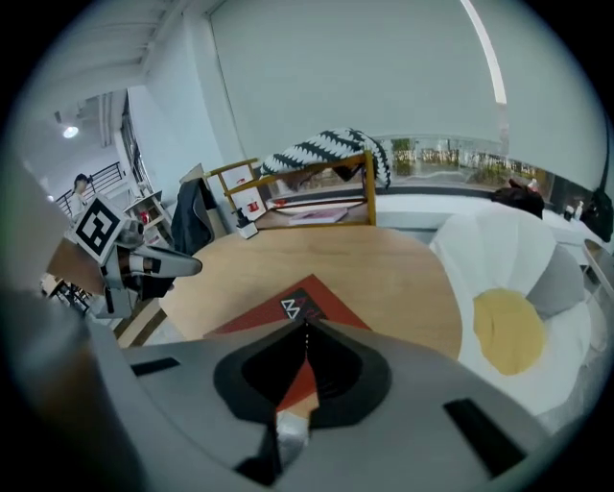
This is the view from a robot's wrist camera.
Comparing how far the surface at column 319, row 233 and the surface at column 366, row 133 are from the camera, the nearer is the surface at column 319, row 233.
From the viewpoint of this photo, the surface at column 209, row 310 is 0.305m away.
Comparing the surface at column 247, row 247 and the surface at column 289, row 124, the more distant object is the surface at column 289, row 124.
